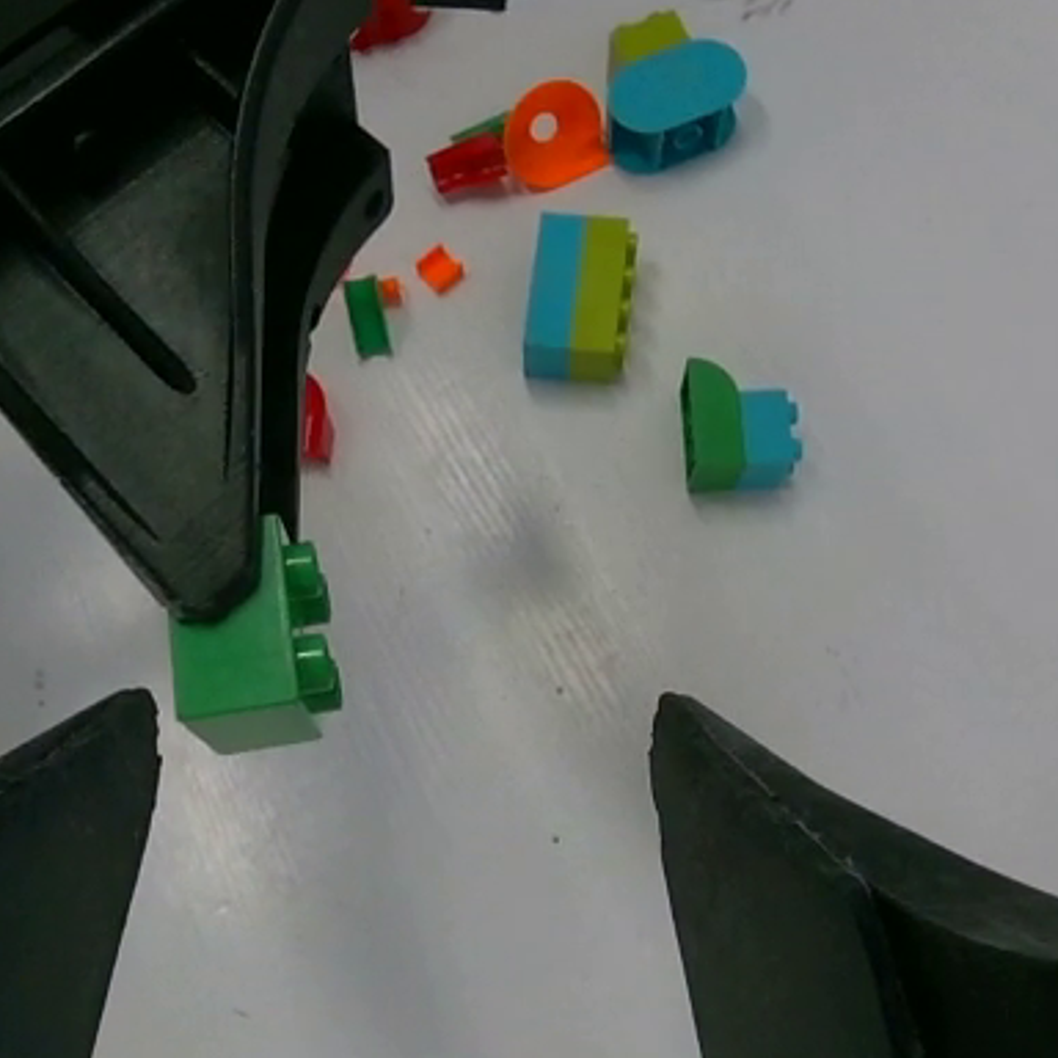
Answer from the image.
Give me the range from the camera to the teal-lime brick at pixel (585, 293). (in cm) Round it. 45 centimeters
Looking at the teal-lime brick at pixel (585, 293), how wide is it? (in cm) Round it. 4 centimeters
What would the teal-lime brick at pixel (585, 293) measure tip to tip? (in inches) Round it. 3 inches
